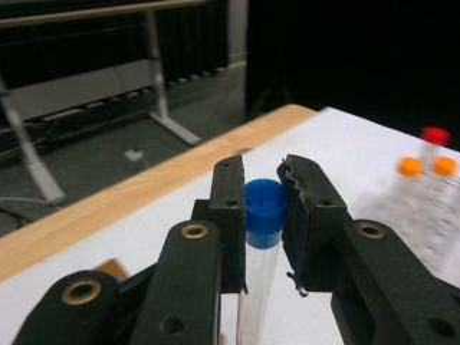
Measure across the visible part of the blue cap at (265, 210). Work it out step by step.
Physical size ≈ 2.1 cm
Opposite edges: (265, 178), (265, 247)
Size in pixels = 247 − 178 = 69 px
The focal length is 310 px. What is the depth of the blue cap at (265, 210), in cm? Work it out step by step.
Distance = focal length × physical size ÷ size in pixels = 310 × 2.1 ÷ 69 = 9.4 cm
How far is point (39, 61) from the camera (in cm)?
166.4
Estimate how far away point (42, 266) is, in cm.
34.7
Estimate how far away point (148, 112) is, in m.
2.077
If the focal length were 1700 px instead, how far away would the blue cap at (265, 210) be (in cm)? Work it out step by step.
Distance = focal length × physical size ÷ size in pixels = 1700 × 2.1 ÷ 69 = 51.7 cm
